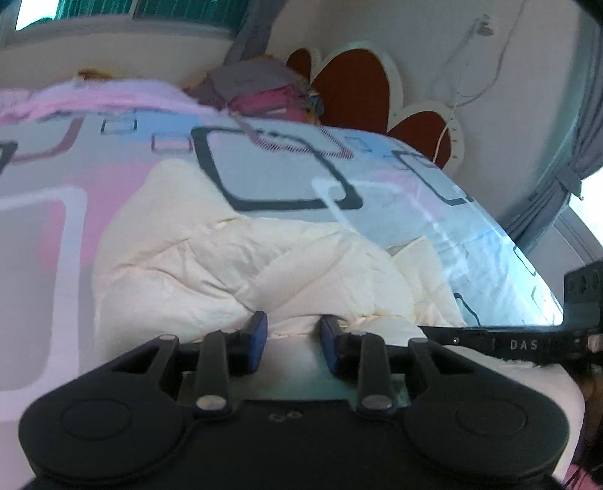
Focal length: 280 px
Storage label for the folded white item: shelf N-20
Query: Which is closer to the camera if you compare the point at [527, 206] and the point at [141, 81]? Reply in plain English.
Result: Between the point at [527, 206] and the point at [141, 81], the one more in the foreground is the point at [141, 81].
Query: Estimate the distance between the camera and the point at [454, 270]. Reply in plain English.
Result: The z-distance from the camera to the point at [454, 270] is 40.2 cm.
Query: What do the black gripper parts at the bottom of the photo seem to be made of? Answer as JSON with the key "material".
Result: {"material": "plastic"}
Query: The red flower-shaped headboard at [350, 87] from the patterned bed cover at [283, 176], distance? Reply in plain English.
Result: Taking depth into account, the red flower-shaped headboard at [350, 87] and the patterned bed cover at [283, 176] are 125.0 cm apart.
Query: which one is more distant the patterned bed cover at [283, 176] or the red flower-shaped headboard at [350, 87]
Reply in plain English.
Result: In terms of distance to the camera, between the patterned bed cover at [283, 176] and the red flower-shaped headboard at [350, 87] the larger belongs to the red flower-shaped headboard.
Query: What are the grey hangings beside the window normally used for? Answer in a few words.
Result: Blocking light and giving privacy
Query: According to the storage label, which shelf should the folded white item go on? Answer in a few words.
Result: Shelf N-20
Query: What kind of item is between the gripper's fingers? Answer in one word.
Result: Cloth
